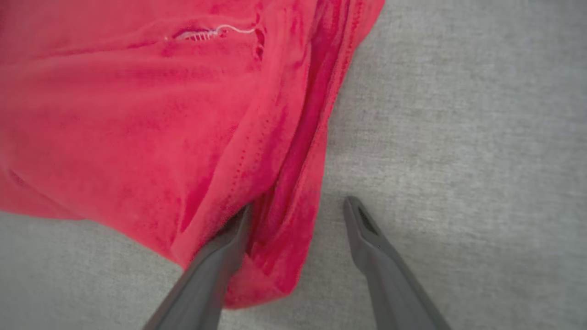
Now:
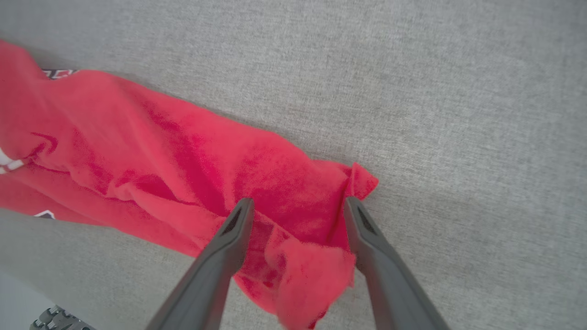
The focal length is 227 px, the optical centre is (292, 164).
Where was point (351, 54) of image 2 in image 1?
[367, 86]
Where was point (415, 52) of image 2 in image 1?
[451, 74]
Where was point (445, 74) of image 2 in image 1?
[496, 99]
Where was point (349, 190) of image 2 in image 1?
hidden
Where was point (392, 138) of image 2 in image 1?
[439, 193]
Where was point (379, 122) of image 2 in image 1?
[418, 172]
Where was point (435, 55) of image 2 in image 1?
[479, 76]
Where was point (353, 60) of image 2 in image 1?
[371, 93]
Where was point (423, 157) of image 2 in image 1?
[486, 216]
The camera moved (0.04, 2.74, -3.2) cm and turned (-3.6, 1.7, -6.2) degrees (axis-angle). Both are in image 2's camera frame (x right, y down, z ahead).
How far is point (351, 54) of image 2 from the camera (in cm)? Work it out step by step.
Same point in image 1: (367, 86)
Lens distortion: small
Corrected for the turn = (367, 86) rotated by (3.6, -1.7, 6.2) degrees = (370, 79)
Shift in y = 79 − 54 = 25 px
Pixels from centre = 79 − 164 = -85 px
Depth = (focal length × move down − pixels from centre × move ahead) ÷ shift = (227 × 2.74 − (-85) × (-3.2)) ÷ 25 = (621.98 − 272) ÷ 25 = 349.98 ÷ 25 = 14.0 cm
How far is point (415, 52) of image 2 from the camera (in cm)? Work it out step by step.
Same point in image 1: (451, 74)
Lens distortion: small
Corrected for the turn = (451, 74) rotated by (3.6, -1.7, 6.2) degrees = (454, 77)
Shift in x = 454 − 415 = 39 px
Pixels from centre = 454 − 292 = 162 px
Depth = (focal length × move right − pixels from centre × move ahead) ÷ shift = (227 × 0.04 − 162 × (-3.2)) ÷ 39 = (9.08 − (-518.4)) ÷ 39 = 527.48 ÷ 39 = 13.5 cm
